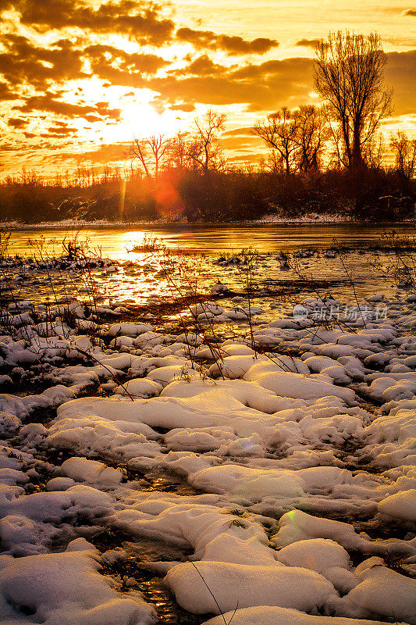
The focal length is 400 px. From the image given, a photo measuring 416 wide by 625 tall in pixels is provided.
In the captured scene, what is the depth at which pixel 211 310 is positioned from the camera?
6730 mm

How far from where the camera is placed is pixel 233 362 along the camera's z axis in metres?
4.48

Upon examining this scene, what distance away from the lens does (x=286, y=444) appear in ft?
9.78

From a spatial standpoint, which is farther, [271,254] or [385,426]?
[271,254]

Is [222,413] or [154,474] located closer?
[154,474]

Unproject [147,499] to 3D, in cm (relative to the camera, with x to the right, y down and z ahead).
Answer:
(-37, 112, 240)

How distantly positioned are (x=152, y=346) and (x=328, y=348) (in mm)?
2242

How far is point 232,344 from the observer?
16.6 feet

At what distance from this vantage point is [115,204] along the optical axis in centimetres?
6550

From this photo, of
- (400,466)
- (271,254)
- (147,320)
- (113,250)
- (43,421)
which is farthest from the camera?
(113,250)

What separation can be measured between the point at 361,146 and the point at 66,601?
4445 cm

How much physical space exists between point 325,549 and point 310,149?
53339mm

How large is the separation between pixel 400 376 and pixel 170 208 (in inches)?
2007

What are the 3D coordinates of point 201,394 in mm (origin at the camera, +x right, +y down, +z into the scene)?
(-60, 778, 3812)

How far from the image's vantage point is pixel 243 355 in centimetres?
464

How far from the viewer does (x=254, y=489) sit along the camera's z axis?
2.45 metres

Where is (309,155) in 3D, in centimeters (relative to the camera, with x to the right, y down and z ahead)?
(1262, -1957, 4972)

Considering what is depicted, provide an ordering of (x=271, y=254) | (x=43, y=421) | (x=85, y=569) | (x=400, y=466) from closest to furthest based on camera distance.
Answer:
1. (x=85, y=569)
2. (x=400, y=466)
3. (x=43, y=421)
4. (x=271, y=254)

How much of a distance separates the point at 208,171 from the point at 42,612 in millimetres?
53667

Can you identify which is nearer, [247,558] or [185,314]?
[247,558]

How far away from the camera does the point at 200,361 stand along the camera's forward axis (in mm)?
4758

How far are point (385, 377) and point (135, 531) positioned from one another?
114 inches

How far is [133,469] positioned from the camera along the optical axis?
2779 millimetres
